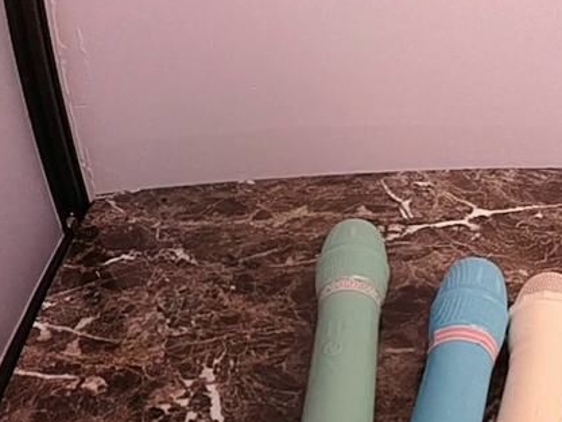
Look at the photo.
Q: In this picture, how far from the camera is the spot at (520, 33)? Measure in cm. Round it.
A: 42
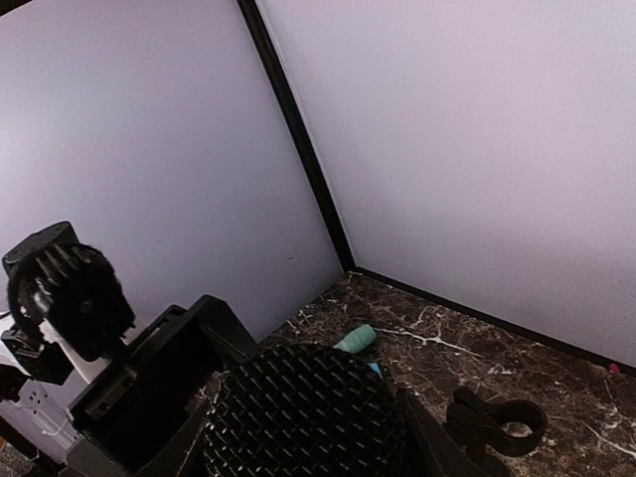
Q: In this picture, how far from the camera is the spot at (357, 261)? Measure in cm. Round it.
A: 96
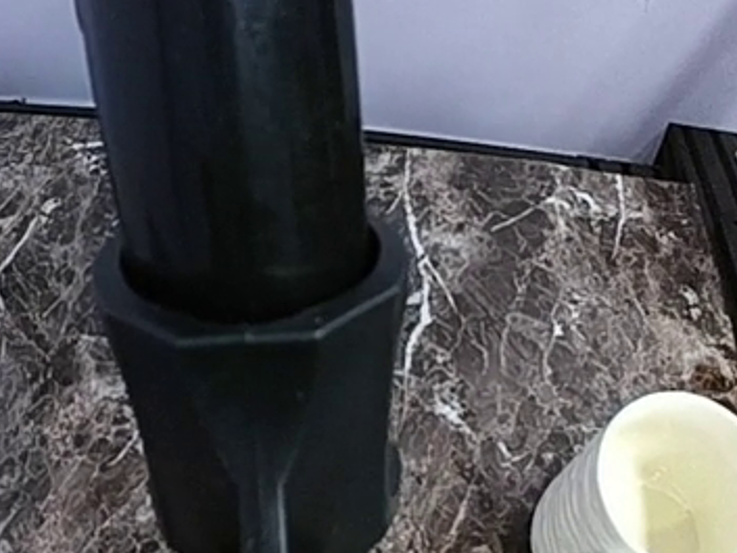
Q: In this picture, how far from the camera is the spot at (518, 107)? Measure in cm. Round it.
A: 60
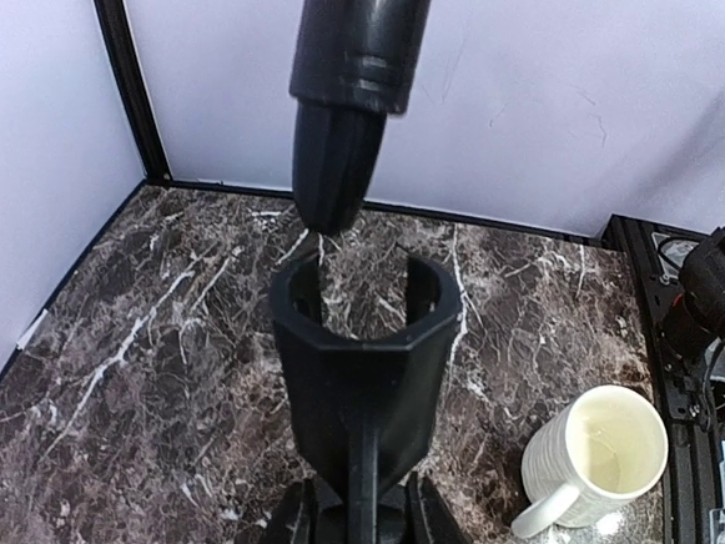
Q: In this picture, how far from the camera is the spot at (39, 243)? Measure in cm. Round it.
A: 44
